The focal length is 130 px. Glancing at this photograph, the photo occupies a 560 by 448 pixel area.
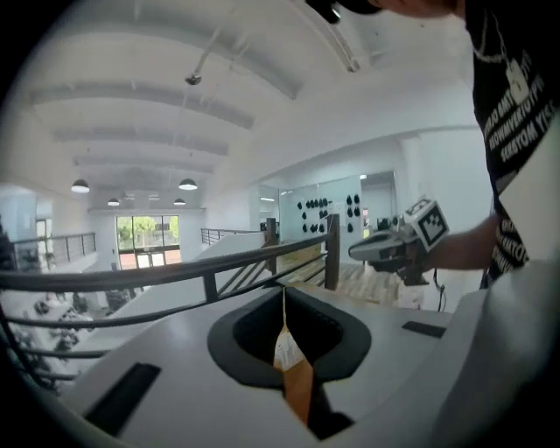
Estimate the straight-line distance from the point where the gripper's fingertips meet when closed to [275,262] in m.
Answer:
2.814

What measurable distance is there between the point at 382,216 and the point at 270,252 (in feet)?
21.678

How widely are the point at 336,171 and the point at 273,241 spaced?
231.3 centimetres

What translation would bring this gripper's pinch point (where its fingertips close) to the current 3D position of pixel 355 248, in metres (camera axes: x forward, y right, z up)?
(0.130, 0.138, 0.002)

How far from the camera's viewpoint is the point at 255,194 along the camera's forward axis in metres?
3.771

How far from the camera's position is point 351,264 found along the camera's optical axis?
10.703ft

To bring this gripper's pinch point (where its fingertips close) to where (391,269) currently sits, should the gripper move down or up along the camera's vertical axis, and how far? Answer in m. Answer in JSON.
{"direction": "down", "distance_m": 0.046}

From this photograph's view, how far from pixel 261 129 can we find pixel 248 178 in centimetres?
130.1

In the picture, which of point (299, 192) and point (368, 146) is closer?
point (368, 146)

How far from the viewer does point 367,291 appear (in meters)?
1.875

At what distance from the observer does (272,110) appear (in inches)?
98.46

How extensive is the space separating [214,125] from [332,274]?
433.1 centimetres

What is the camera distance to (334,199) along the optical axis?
3.692 metres

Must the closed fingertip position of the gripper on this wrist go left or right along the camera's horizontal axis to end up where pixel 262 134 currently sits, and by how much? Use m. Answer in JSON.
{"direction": "left", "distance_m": 0.465}

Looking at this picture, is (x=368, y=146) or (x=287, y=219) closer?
(x=368, y=146)

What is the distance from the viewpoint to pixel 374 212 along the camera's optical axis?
561.1 centimetres

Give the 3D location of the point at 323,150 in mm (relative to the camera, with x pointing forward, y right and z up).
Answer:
(1862, 644, 1149)

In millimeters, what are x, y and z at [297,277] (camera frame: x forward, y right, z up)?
(2788, 350, -1211)

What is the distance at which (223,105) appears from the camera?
7.411 feet

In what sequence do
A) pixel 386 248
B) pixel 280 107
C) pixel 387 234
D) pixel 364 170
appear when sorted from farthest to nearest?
pixel 364 170, pixel 280 107, pixel 387 234, pixel 386 248

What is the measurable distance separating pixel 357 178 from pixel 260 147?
2664mm

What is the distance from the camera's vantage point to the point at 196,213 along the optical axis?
6.226 metres

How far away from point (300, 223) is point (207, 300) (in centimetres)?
412.0

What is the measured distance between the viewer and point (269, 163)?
2725 mm

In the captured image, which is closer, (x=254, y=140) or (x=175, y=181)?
(x=254, y=140)

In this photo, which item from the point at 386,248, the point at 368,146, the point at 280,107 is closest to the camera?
the point at 386,248

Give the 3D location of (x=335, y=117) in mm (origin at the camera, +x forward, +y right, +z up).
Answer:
(1628, 821, 1628)
